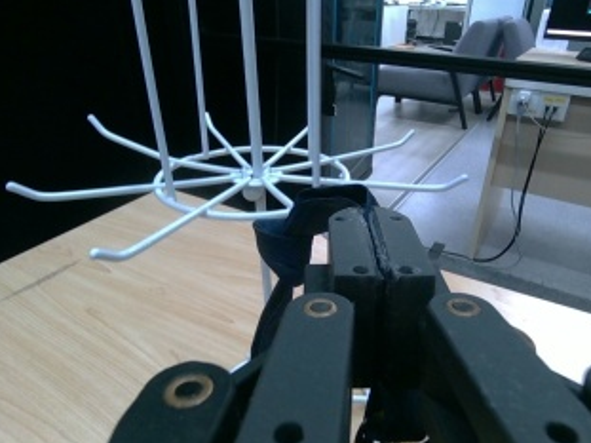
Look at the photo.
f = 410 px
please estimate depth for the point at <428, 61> about 98.4 cm
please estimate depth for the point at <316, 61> about 16.7 cm
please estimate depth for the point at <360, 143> about 193.9 cm
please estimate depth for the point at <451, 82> about 278.9 cm
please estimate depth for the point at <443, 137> about 277.9 cm
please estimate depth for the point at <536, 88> about 117.0 cm
